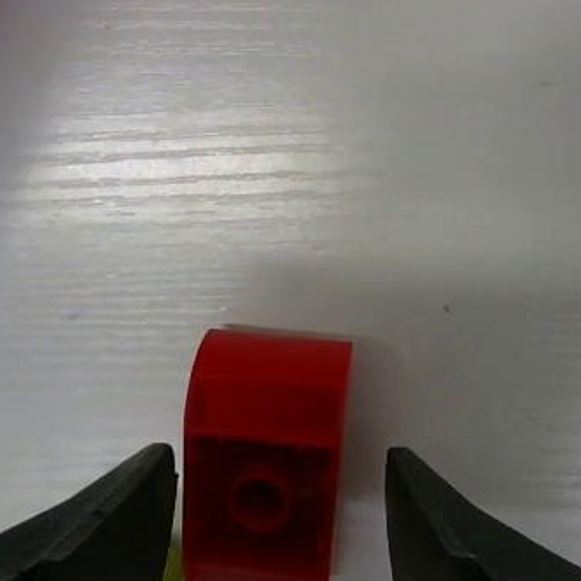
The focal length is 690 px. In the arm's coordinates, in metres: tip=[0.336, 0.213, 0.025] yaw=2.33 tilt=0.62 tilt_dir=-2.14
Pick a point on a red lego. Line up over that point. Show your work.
Red lego: pixel (266, 392)
Spot straight below the gripper: (277, 462)
Offset right in the picture ~ 0.000 m
Offset up in the picture ~ 0.018 m
Picture right, in the arm's axes = (cos(yaw), sin(yaw)) = (cos(2.33), sin(2.33)) = (-0.688, 0.725)
Picture up, in the arm's axes = (-sin(yaw), cos(yaw)) = (-0.725, -0.688)
Move = offset right * picture right + offset up * picture up = 0.000 * (-0.688, 0.725) + 0.018 * (-0.725, -0.688) = (-0.013, -0.012) m
New position = tip + move = (0.336, 0.213) + (-0.013, -0.012) = (0.323, 0.201) m
Distance to move = sqrt((-0.013)**2 + (-0.012)**2) = 0.018 m
Already lined up (within 0.02 m)? 0.018 < 0.02, so yes
